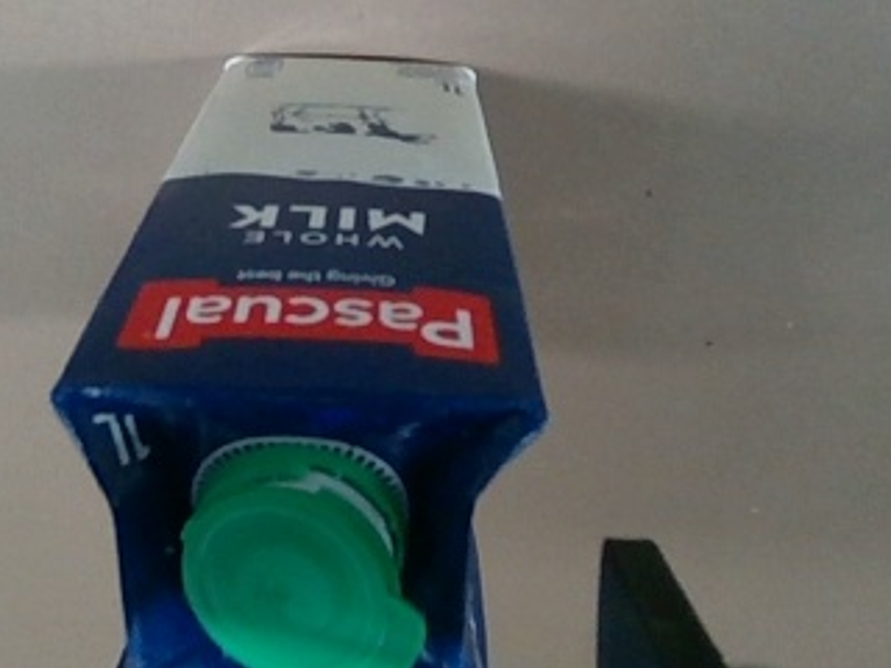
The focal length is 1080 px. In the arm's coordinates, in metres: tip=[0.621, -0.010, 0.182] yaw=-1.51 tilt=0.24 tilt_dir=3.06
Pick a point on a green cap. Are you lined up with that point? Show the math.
Green cap: pixel (302, 563)
Where the gripper would land: (283, 598)
Error right in the image ≈ 0.005 m
Error up in the image ≈ 0.024 m
Image right, in the arm's axes = (cos(yaw), sin(yaw)) = (cos(-1.51), sin(-1.51)) = (0.061, -0.998)
Image up, in the arm's axes = (-sin(yaw), cos(yaw)) = (0.998, 0.061)
Move = error right · image right + error up · image up = 0.005 · (0.061, -0.998) + 0.024 · (0.998, 0.061) = (0.024, -0.004) m
Goal = tip + move = (0.621, -0.010) + (0.024, -0.004) = (0.645, -0.014) m
Length of the move = √(0.024² + (-0.004)²) = 0.024 m
Lined up (within 0.02 m)? 0.024 ≥ 0.02, so no
